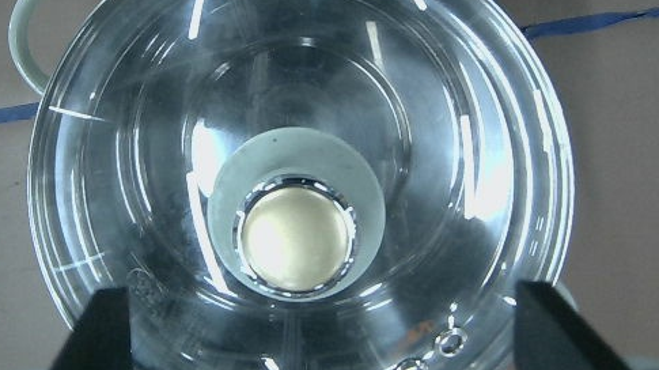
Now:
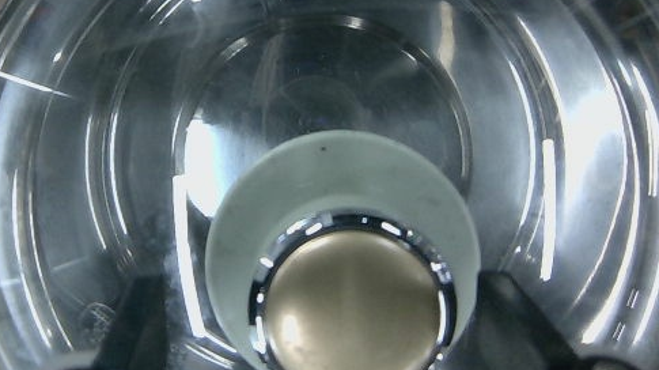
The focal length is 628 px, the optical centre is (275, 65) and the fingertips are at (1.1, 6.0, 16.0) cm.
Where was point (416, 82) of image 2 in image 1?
[361, 83]
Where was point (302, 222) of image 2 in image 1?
[261, 184]
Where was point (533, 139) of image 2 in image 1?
[453, 115]
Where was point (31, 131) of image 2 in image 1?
[80, 148]
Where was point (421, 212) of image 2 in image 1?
[340, 174]
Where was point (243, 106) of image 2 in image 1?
[232, 113]
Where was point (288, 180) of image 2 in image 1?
[253, 161]
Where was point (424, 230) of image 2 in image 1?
[341, 185]
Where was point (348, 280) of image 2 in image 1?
[293, 217]
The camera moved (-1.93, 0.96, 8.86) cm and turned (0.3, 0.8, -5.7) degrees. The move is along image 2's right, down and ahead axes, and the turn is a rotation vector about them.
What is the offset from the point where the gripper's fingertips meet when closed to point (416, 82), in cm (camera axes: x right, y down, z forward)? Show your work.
Same point in image 1: (361, 83)
Lens distortion: small
Without the rotation = (361, 83) rotated by (-0.3, -0.8, 5.7) degrees = (350, 94)
Disparity in x = 350 - 416 = -66 px
Pixels from centre = 350 - 275 = 75 px
Depth = (focal length * move right - pixels from centre * move ahead) / disparity = (628 * (-1.93) - 75 * 8.86) / (-66) = (-1212.04 - 664.5) / (-66) = -1876.54 / (-66) = 28.4 cm
Right of the camera = (x - centre x) * depth / focal length = (416 - 275) * 28.4 / 628 = 6.4 cm
Down from the camera = (y - centre y) * depth / focal length = (82 - 65) * 28.4 / 628 = 0.8 cm
From the fingertips = (right, down, depth) - fingertips = (6.4, 0.8, 28.4) - (1.1, 6.0, 16.0) = (5.3, -5.2, 12.4) cm
If I closed now, would that point be between the fingertips? no
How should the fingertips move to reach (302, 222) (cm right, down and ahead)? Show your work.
Same point in image 1: (261, 184)
Lens distortion: small
Without the rotation = (261, 184) rotated by (-0.3, -0.8, 5.7) degrees = (240, 185)
Disparity in x = 240 - 302 = -62 px
Pixels from centre = 240 - 275 = -35 px
Depth = (focal length * move right - pixels from centre * move ahead) / disparity = (628 * (-1.93) - (-35) * 8.86) / (-62) = (-1212.04 - (-310.1)) / (-62) = -901.94 / (-62) = 14.5 cm
Right of the camera = (x - centre x) * depth / focal length = (302 - 275) * 14.5 / 628 = 0.6 cm
Down from the camera = (y - centre y) * depth / focal length = (222 - 65) * 14.5 / 628 = 3.6 cm
From the fingertips = (right, down, depth) - fingertips = (0.6, 3.6, 14.5) - (1.1, 6.0, 16.0) = (-0.5, -2.4, -1.5) cm
If I closed now, would that point be between the fingertips? no
